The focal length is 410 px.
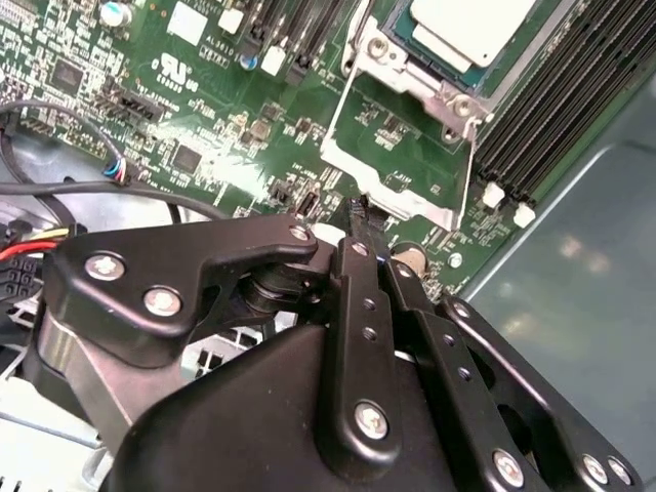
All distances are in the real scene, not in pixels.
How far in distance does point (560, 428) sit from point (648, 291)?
0.339ft

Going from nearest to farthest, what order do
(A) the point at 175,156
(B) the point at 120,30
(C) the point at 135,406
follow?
(C) the point at 135,406, (B) the point at 120,30, (A) the point at 175,156

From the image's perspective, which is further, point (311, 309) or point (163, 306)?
point (311, 309)

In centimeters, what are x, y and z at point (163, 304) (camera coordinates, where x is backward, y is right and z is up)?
(-7.1, -2.8, -1.1)

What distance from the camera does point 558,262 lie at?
184mm

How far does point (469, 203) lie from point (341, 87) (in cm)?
8.6

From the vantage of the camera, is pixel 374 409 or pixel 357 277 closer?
pixel 374 409

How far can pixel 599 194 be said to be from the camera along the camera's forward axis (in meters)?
0.181

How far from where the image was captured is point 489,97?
182 mm

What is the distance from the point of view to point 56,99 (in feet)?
0.578

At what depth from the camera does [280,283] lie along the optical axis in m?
0.118

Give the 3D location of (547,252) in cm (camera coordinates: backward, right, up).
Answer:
(-19.2, 10.5, -0.5)

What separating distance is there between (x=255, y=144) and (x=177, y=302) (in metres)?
0.129

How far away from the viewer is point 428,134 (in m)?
0.190

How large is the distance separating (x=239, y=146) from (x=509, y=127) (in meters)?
0.125

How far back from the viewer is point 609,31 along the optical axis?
0.563 ft

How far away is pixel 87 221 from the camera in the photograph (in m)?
0.218

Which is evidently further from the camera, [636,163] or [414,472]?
[636,163]

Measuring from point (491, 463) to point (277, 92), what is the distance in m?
0.160

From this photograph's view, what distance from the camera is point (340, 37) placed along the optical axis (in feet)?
0.557

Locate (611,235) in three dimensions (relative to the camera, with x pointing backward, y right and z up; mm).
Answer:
(-166, 118, 3)

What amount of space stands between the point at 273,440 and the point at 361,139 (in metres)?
0.153

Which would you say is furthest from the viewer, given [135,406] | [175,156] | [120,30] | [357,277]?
[175,156]
